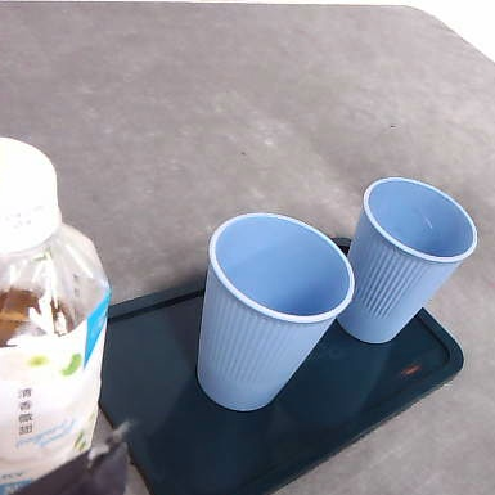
### If this photo were mirrored side-to-side, on which side of centre would the bottle at x=8, y=283 be: left or right?
right

### If the bottle at x=8, y=283 were pushed a little toward the right edge of the frame, would it get farther from the centre?
no

